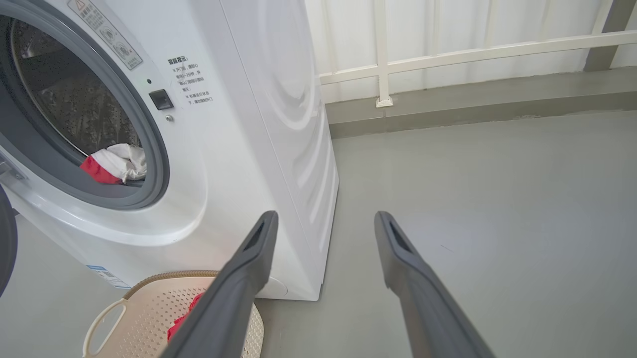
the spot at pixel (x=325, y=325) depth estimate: 51.9 cm
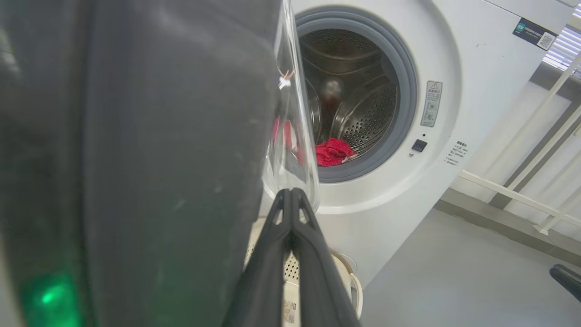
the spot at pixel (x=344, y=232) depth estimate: 56.6 cm
